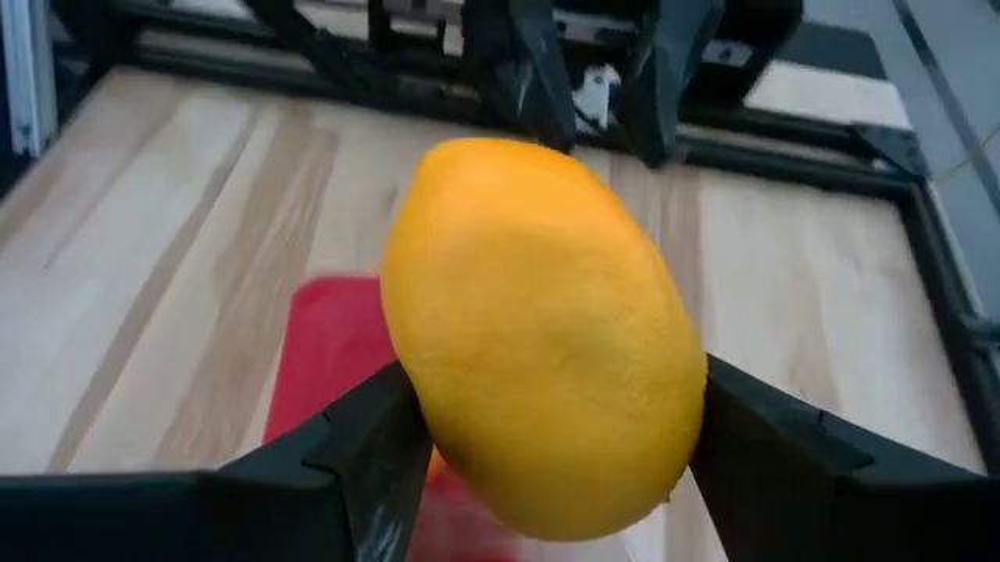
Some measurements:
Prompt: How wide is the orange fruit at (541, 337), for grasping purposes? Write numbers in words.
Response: Forty-eight millimetres.

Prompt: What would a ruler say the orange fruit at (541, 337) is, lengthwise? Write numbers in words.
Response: Seventy-five millimetres.

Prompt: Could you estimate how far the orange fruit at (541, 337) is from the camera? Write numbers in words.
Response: Seventy-nine millimetres.

